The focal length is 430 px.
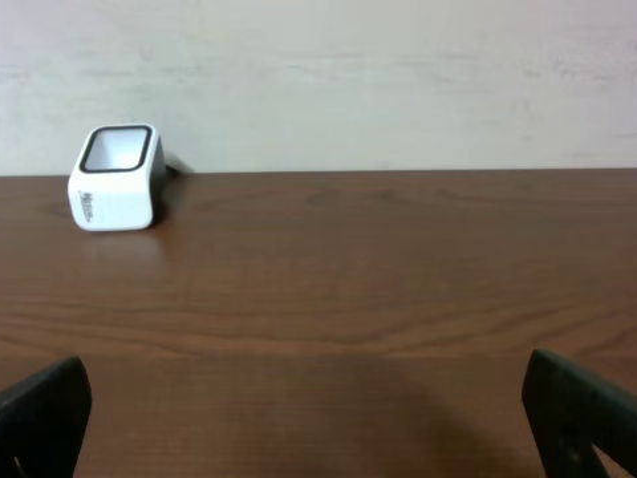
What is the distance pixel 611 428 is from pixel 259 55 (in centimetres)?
53.9

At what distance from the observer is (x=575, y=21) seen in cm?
51.7

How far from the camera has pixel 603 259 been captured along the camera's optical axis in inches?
16.61

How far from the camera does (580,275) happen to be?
39.9 cm

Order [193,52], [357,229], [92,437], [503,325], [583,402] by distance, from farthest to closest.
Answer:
[193,52] > [357,229] > [503,325] > [92,437] > [583,402]

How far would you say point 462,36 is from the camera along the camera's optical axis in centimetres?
52.3

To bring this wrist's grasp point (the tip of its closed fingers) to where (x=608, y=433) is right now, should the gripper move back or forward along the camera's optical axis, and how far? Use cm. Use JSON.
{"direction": "back", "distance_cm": 2.1}

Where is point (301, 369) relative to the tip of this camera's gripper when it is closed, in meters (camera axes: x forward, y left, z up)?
(0.211, 0.008, -0.058)

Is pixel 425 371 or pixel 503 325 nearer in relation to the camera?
pixel 425 371

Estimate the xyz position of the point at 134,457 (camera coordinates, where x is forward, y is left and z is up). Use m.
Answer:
(0.248, 0.109, -0.129)

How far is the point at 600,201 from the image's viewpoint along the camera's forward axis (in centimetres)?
52.7

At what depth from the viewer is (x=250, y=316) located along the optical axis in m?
0.35

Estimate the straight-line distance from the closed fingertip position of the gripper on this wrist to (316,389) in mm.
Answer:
206

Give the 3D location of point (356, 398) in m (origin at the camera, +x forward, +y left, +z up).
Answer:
(0.284, -0.025, -0.105)

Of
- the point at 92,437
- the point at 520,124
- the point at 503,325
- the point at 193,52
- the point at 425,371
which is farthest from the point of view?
the point at 520,124

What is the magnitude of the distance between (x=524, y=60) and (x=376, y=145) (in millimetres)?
206

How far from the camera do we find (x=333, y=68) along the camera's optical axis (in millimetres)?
539

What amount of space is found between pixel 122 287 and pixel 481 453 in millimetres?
315

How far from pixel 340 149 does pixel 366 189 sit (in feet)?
0.25

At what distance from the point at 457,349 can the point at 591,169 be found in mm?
438

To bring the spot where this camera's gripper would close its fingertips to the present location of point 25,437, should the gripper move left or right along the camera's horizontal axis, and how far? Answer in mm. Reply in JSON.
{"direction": "left", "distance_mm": 45}

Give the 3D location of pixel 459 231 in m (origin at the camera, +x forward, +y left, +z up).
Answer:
(0.467, -0.151, 0.008)

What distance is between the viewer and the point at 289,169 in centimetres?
60.7

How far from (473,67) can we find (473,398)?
419 mm

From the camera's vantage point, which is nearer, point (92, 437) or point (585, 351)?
point (92, 437)

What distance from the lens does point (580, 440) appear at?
0.277 ft

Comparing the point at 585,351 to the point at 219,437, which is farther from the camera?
the point at 585,351
